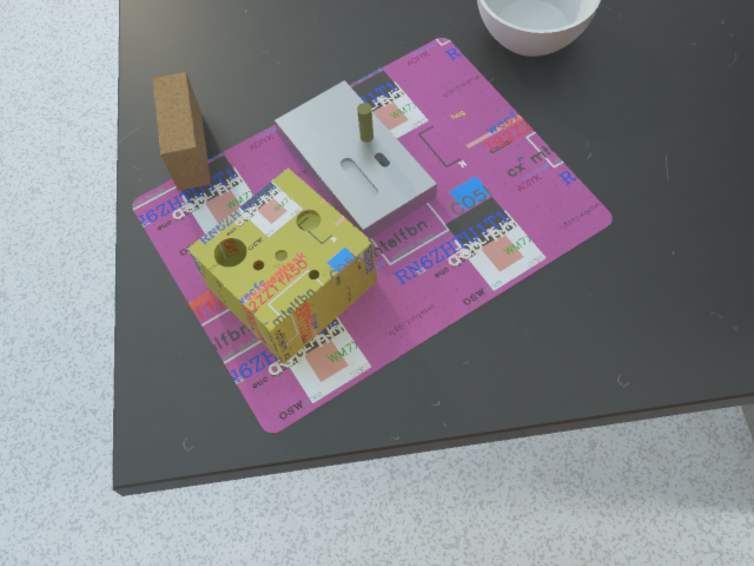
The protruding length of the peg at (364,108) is 0.041 m.
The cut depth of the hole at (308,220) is 0.007 m.
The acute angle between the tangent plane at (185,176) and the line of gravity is 0°.
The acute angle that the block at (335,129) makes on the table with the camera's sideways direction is 55°.
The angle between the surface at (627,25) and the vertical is 90°.
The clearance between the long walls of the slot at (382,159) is 0.009 m.
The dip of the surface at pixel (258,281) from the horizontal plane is 0°.
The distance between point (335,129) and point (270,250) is 0.170 m.
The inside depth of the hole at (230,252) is 0.028 m.
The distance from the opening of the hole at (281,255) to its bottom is 0.004 m.
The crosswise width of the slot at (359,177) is 0.013 m.
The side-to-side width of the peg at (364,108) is 0.013 m.
